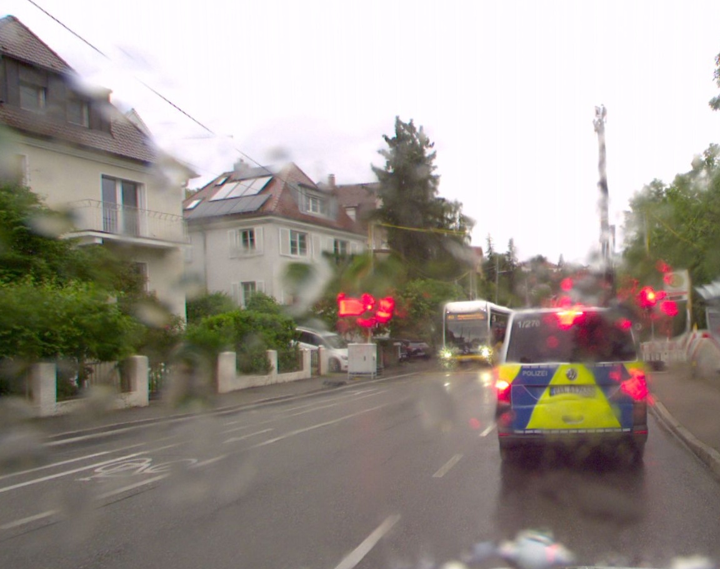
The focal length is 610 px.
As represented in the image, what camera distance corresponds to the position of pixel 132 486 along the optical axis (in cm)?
735

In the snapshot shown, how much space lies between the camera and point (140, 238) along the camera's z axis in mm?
25563

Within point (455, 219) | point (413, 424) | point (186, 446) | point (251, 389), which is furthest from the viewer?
point (455, 219)

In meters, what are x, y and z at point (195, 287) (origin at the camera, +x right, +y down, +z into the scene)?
(-8.24, 0.33, 37.68)

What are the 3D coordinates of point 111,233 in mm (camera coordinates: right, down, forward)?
(-7920, -1607, 24643)

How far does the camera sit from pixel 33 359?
14169 mm

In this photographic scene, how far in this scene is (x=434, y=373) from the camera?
26.5 meters

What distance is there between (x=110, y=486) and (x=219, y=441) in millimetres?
2713

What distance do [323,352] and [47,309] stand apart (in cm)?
1192

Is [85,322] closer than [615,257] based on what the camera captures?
Yes

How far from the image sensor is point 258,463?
8.34 m

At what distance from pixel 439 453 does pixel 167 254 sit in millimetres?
20641

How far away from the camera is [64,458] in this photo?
30.9 feet

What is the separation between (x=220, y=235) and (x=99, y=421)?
88.8ft

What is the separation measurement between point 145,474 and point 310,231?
32.8 m

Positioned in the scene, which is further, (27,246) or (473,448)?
(27,246)

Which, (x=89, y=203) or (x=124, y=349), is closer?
(x=124, y=349)

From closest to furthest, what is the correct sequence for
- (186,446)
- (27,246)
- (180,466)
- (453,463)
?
(453,463)
(180,466)
(186,446)
(27,246)

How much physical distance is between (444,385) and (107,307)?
9040mm

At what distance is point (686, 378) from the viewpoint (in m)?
16.3

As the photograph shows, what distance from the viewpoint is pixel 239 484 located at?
7.15 m

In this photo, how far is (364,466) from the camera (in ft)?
24.4

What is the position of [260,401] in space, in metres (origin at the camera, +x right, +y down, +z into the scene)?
(-2.35, 3.02, 17.08)
